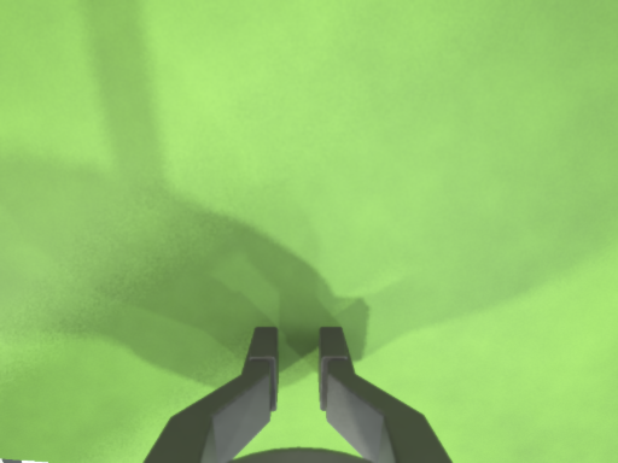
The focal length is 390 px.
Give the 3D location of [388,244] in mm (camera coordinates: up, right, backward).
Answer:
(-5, 28, -140)

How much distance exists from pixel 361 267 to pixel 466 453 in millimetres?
120

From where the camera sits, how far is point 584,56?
0.115 meters

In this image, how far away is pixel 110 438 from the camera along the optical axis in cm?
17.8

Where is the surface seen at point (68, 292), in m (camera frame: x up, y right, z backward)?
(-0.023, -0.089, -0.145)

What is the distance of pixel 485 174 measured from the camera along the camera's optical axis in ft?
0.425

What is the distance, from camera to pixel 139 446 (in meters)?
0.181

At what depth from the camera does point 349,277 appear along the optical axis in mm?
145

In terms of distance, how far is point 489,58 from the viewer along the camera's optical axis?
0.376 ft

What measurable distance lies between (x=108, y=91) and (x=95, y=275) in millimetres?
66

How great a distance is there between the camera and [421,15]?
109 millimetres

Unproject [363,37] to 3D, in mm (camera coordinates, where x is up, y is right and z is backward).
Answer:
(55, 16, -111)

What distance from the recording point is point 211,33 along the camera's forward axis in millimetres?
110

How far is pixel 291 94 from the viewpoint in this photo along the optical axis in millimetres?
117
